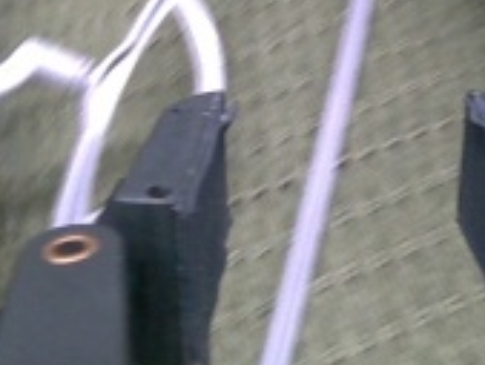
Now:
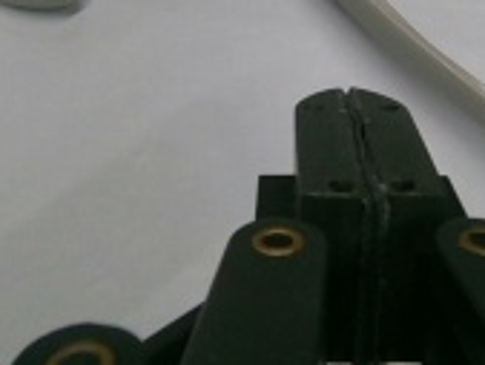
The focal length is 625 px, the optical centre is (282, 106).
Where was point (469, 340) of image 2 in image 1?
on the gripper
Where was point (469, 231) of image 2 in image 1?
on the gripper
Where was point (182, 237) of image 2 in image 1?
out of view
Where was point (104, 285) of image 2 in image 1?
out of view
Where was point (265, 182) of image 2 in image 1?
on the gripper
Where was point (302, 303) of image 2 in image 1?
on the gripper
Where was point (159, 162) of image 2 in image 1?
out of view
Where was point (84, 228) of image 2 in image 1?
out of view
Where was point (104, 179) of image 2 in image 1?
out of view
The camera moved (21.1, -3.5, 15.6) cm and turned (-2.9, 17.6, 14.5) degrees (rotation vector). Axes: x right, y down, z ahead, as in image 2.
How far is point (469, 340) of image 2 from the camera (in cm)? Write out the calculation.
In image 1: it moves with the camera, so can't triangulate
Depth by eye: about 6.4 cm
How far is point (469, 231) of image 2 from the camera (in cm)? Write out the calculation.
In image 1: it moves with the camera, so can't triangulate
Depth by eye: about 7.5 cm
